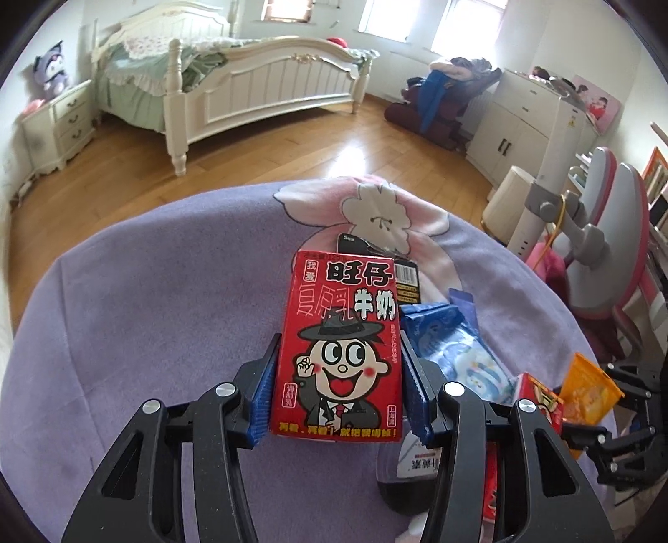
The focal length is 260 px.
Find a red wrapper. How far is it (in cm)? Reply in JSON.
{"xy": [337, 389], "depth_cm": 9.0}
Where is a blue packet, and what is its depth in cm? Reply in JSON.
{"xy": [439, 334], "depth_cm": 13.9}
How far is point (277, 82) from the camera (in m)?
1.18
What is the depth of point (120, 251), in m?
0.12
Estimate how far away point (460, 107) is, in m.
1.78
